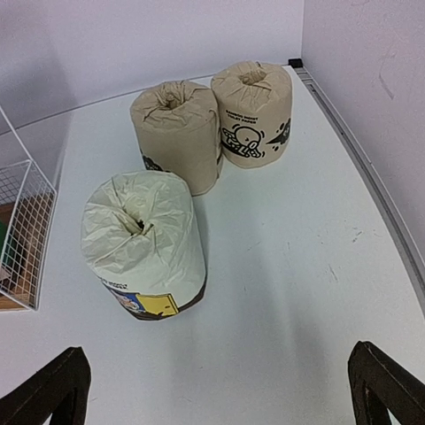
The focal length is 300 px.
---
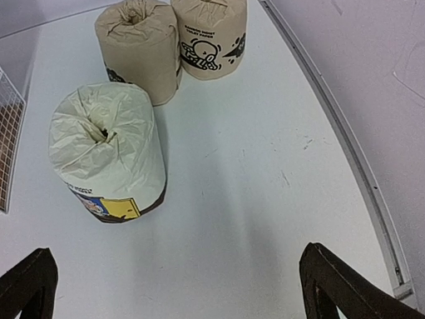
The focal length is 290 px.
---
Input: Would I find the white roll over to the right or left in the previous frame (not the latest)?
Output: left
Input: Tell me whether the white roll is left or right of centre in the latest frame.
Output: left
